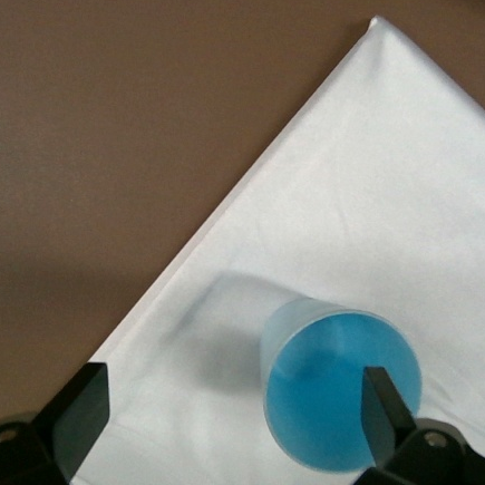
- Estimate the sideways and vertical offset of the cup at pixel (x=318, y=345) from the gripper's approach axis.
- 0.046 metres right, 0.028 metres down
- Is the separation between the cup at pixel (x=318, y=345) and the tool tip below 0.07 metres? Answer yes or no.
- no
